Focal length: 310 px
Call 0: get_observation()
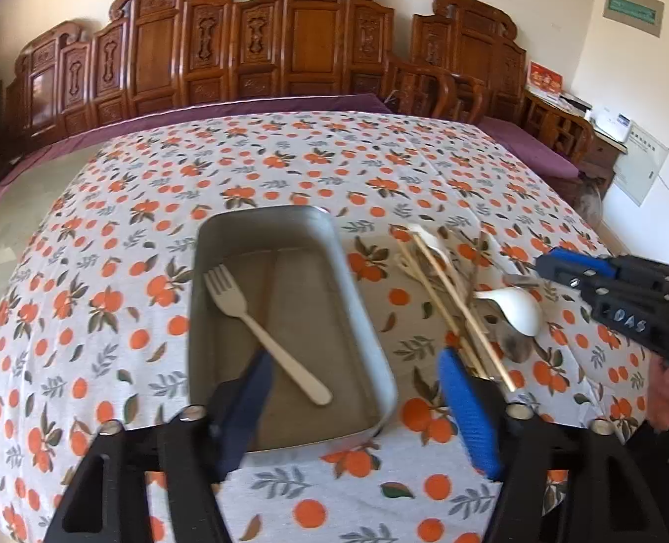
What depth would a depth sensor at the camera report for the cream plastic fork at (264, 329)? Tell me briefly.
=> Around 0.25 m.
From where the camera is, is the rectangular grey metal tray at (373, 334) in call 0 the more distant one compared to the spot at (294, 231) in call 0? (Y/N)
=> N
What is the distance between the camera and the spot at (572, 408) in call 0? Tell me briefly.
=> Estimated at 0.20 m.
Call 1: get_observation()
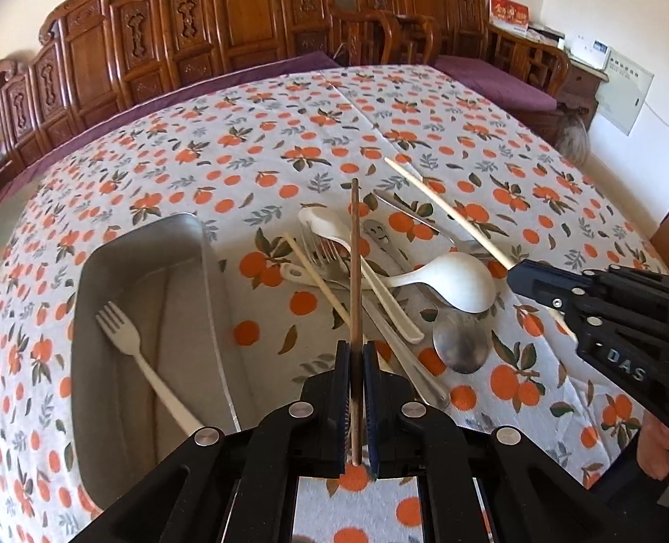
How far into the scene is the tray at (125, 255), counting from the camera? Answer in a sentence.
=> Its depth is about 0.22 m.
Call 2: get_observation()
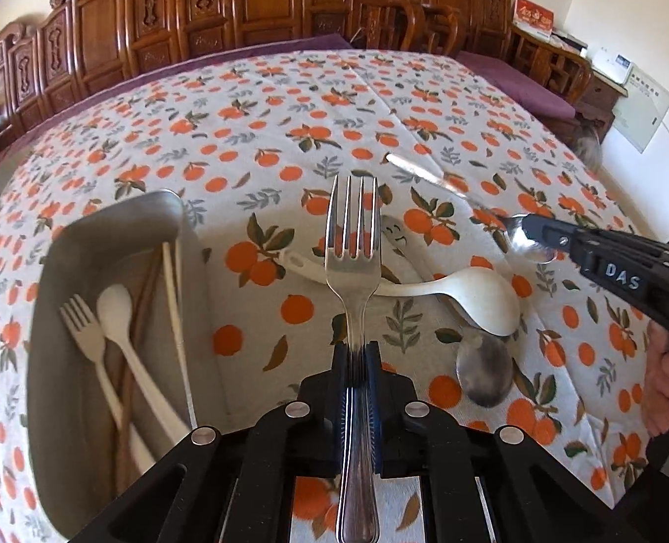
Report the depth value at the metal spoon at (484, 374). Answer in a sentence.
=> I'd estimate 0.17 m.
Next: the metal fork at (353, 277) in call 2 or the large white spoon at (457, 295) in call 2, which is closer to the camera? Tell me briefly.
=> Closer: the metal fork
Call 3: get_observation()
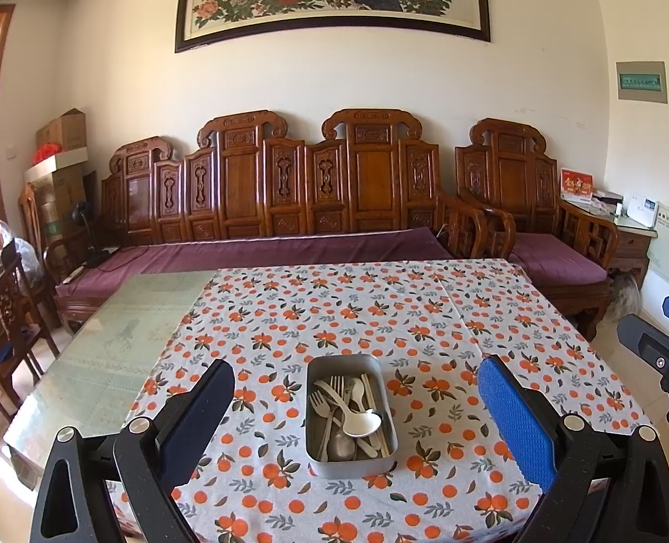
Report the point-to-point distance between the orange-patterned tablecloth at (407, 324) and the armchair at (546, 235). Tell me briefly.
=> approx 1.34 m
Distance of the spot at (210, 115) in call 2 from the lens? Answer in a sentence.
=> The camera is 0.34 m from the spot at (210, 115) in call 2.
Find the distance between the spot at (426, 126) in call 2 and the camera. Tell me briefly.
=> Maybe 0.33 m.
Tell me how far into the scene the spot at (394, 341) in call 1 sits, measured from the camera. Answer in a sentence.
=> I'd say 0.21 m.
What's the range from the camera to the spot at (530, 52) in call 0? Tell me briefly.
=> About 1.12 m from the camera.
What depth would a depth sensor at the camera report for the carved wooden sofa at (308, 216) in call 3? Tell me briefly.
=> 1.56 m or so.
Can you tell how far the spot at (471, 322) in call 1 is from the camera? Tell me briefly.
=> 0.21 m from the camera.
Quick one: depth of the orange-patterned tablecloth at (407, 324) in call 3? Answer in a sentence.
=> It's about 0.67 m away.
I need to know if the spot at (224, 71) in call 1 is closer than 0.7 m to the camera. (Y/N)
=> N
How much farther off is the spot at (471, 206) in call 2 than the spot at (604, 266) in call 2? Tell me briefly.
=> by 0.15 m
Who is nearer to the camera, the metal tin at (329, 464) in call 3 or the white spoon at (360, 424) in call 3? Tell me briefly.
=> Should be the metal tin.
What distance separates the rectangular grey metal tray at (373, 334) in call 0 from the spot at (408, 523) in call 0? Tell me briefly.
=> Around 0.14 m, point to point.
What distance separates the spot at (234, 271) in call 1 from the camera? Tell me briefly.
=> Estimated at 0.25 m.
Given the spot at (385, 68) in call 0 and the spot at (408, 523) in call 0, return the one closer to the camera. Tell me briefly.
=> Should be the spot at (408, 523) in call 0.
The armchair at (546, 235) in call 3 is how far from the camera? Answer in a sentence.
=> The depth is 1.43 m.
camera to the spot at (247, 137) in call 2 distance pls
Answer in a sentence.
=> Its depth is about 0.30 m.
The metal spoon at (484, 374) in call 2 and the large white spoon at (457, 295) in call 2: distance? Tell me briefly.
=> 0.05 m or so.
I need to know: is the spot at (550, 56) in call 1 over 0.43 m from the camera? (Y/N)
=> Y
